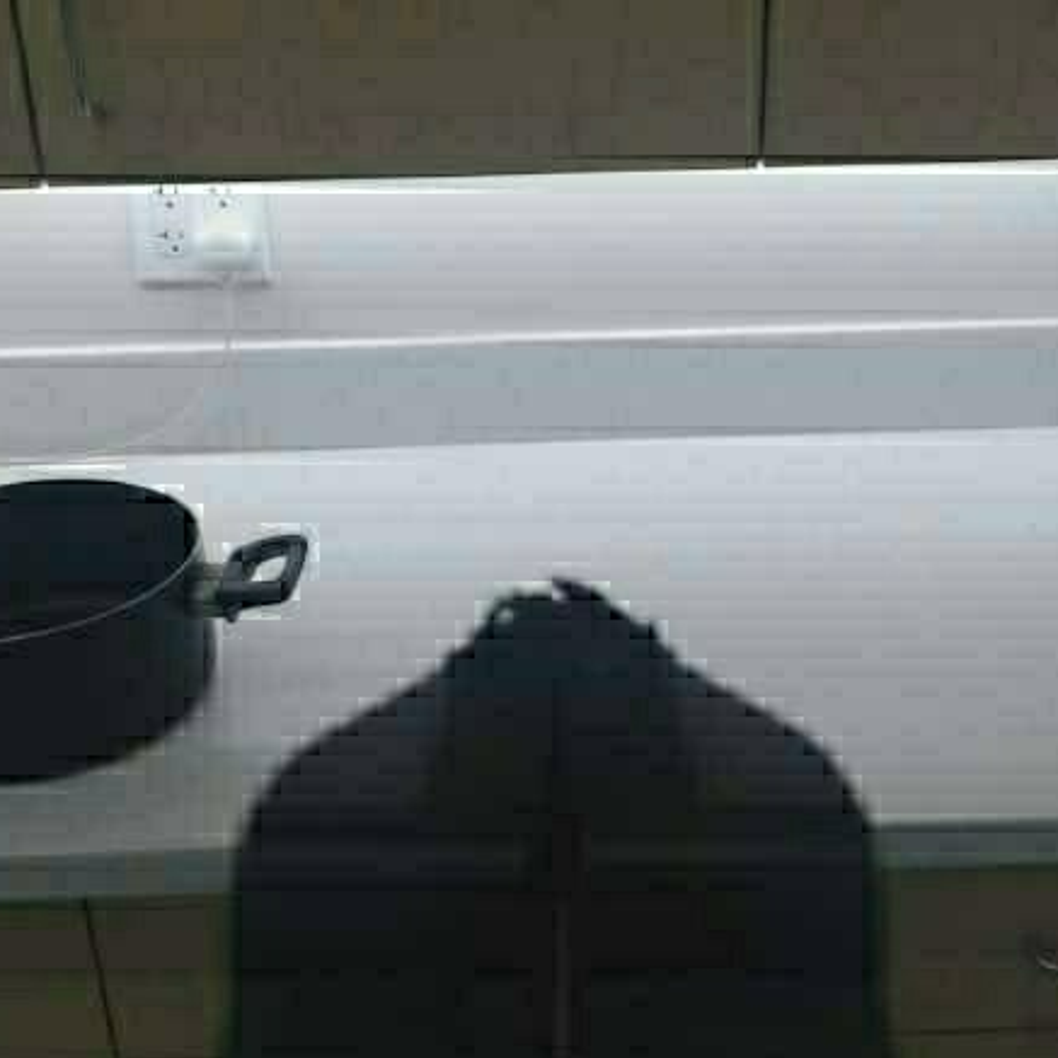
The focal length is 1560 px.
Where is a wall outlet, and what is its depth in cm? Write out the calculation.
Location: (199, 236)
Endpoints: (131, 234), (267, 234)
Span in pixels = 267 − 131 = 136 px
Actual span ≈ 10.3 cm
Depth = focal length × actual span ÷ span in pixels = 1560 × 10.3 ÷ 136 = 118.1 cm
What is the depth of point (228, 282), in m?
1.18
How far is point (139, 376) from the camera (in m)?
1.21
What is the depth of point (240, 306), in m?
1.19
